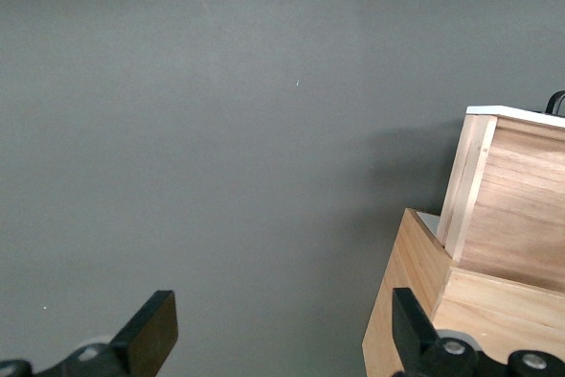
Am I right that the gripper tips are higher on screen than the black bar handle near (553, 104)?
No.

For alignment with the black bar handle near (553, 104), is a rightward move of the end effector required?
Yes.

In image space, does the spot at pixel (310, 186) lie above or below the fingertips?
The spot at pixel (310, 186) appears above the fingertips in the photo.

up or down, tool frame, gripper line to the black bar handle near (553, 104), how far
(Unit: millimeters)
A correction of 116 mm up.

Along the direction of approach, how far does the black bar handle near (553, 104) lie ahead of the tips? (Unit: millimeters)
245 mm along the approach axis.

